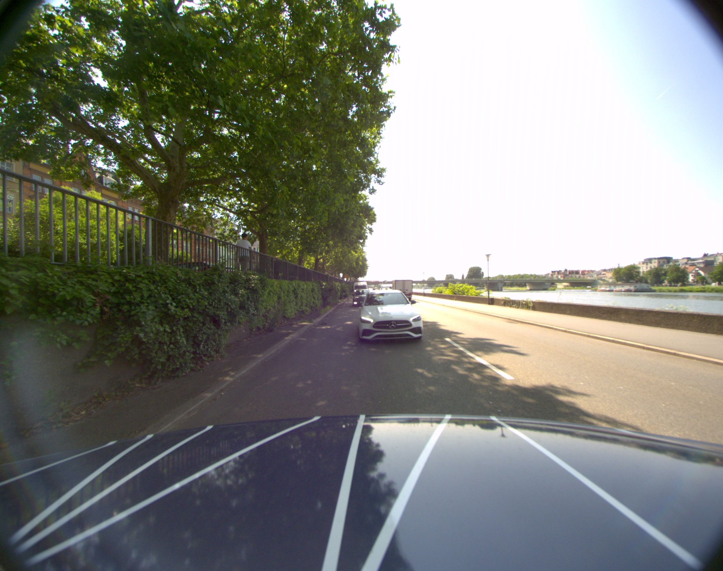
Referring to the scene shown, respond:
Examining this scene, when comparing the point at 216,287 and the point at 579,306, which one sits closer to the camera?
the point at 216,287

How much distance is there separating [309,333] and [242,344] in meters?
3.04

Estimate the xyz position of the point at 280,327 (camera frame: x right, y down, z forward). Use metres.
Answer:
(-3.26, 1.56, 10.02)

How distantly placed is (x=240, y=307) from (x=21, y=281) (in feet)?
11.7

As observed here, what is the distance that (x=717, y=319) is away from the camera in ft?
25.6

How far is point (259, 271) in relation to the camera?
29.3 feet

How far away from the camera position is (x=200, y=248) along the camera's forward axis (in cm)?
569

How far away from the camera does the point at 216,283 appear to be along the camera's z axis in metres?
5.51

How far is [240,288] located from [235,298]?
889 millimetres

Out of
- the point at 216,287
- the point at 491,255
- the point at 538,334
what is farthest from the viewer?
the point at 491,255

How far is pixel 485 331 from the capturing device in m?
9.29

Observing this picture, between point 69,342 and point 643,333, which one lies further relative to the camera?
point 643,333

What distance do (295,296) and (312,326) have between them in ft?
7.96

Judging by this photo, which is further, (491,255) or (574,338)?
(491,255)

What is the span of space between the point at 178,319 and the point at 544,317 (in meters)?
14.8

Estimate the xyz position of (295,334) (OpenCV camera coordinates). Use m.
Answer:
(-2.36, 1.60, 8.90)

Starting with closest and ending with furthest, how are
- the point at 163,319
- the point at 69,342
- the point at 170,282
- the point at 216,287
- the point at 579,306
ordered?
1. the point at 69,342
2. the point at 163,319
3. the point at 170,282
4. the point at 216,287
5. the point at 579,306

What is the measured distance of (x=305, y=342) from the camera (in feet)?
26.8

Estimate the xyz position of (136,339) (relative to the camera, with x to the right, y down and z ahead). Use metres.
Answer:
(-3.22, 0.73, 3.62)

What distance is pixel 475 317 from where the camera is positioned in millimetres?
13924

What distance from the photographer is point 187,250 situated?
5320 mm

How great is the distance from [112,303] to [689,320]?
1381 centimetres

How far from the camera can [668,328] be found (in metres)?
8.15
